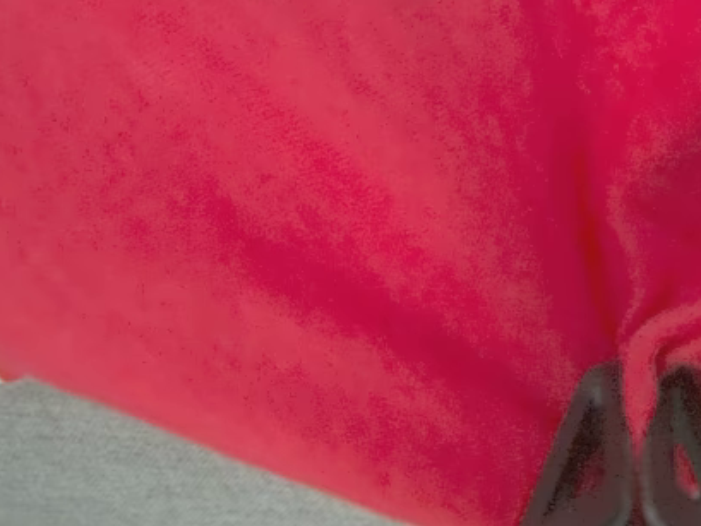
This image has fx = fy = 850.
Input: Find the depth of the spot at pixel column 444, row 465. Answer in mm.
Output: 128
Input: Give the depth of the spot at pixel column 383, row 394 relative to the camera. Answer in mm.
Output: 130
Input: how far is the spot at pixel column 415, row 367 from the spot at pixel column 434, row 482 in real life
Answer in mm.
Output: 19
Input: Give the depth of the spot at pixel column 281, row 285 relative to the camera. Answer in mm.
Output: 133
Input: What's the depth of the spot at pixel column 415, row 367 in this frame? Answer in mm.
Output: 128
